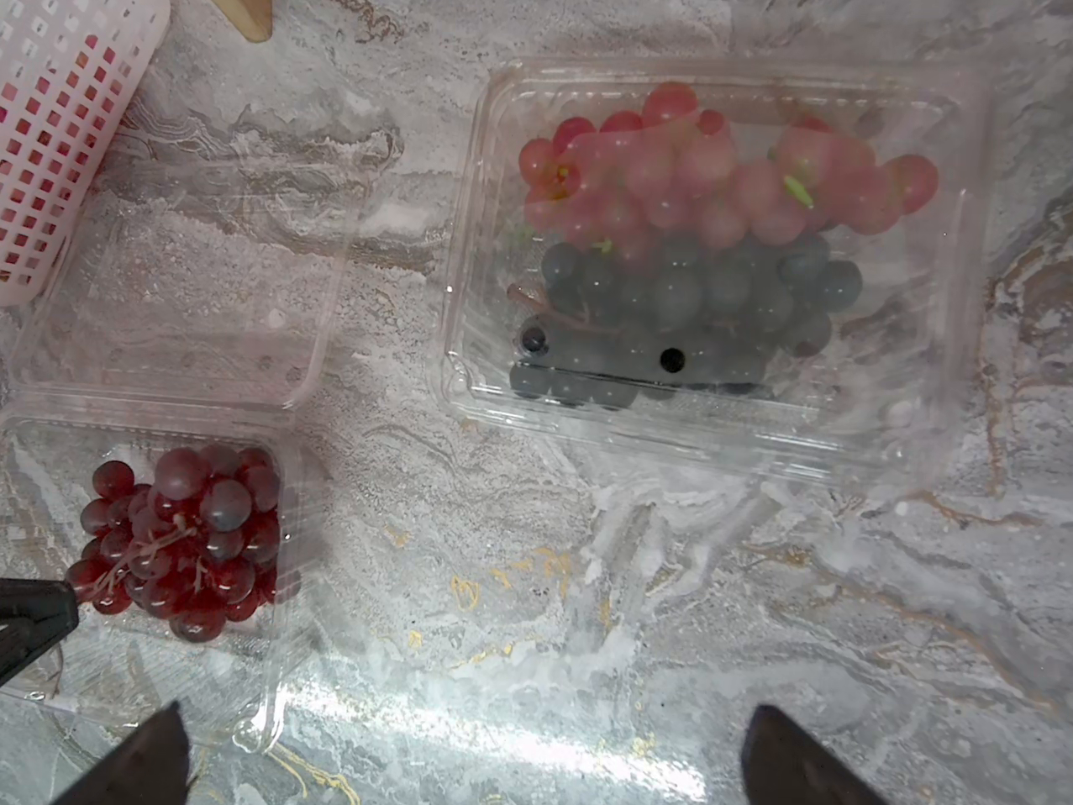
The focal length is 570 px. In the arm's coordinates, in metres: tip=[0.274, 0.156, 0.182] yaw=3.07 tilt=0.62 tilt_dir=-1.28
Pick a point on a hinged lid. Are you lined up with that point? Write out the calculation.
Hinged lid: at (172, 299)
Going straight down, the gripper lands at: (550, 578)
Offset right in the image ≈ -0.212 m
Offset up in the image ≈ 0.137 m
Image right, in the arm's axes = (cos(yaw), sin(yaw)) = (cos(3.07), sin(3.07)) = (-0.997, 0.072)
Image up, in the arm's axes = (-sin(yaw), cos(yaw)) = (-0.072, -0.997)
Move = offset right · image right + offset up · image up = -0.212 · (-0.997, 0.072) + 0.137 · (-0.072, -0.997) = (0.201, -0.152) m
Target = tip + move = (0.274, 0.156) + (0.201, -0.152) = (0.475, 0.004) m
Length of the move = √(0.201² + (-0.152)²) = 0.252 m
Lined up (within 0.02 m)? 0.252 ≥ 0.02, so no
